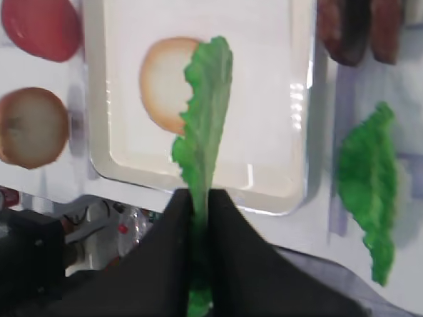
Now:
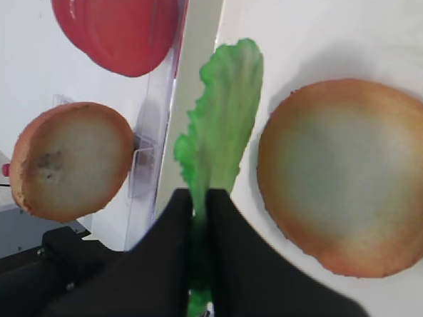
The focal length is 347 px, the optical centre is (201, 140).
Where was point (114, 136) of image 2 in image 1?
[53, 109]
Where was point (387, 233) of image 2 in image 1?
hidden
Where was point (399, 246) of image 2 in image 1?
hidden
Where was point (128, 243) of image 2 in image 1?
[77, 190]
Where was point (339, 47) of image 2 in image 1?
[165, 23]
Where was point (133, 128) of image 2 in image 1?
[65, 105]
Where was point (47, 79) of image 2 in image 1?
out of view
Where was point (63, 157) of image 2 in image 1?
[22, 122]
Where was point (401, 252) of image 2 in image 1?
hidden
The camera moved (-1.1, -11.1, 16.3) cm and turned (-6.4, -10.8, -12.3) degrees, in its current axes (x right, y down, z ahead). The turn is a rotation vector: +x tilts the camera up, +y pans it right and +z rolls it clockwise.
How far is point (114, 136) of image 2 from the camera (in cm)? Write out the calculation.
Match in image 1: (53, 109)
Lens distortion: small
With the camera's turn undone = (53, 109) rotated by (6.4, 10.8, 12.3) degrees = (136, 49)
Shift in y = 49 − 136 = -87 px
Pixels from centre = 49 − 140 = -91 px
Depth = (focal length × move down − pixels from centre × move ahead) ÷ shift = (347 × (-11.1) − (-91) × 16.3) ÷ (-87) = (-3851.7 − (-1483.3)) ÷ (-87) = -2368.4 ÷ (-87) = 27.2 cm
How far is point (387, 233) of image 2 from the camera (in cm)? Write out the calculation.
Match in image 1: hidden, so can't triangulate
Depth by eye ≈ 16.0 cm
